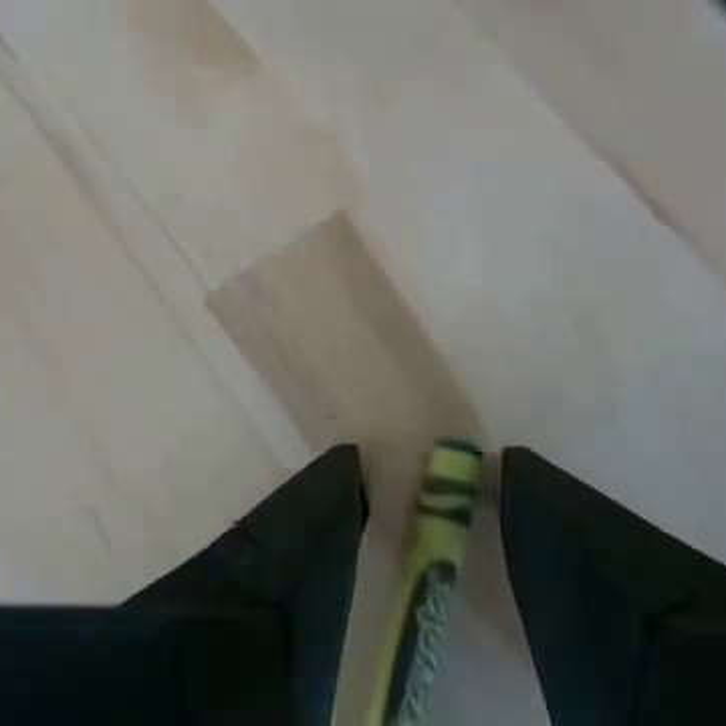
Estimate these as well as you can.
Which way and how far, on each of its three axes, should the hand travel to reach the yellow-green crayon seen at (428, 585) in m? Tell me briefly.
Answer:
To get to the yellow-green crayon seen at (428, 585): 0.002m left, 0.009m down and 0.015m back.
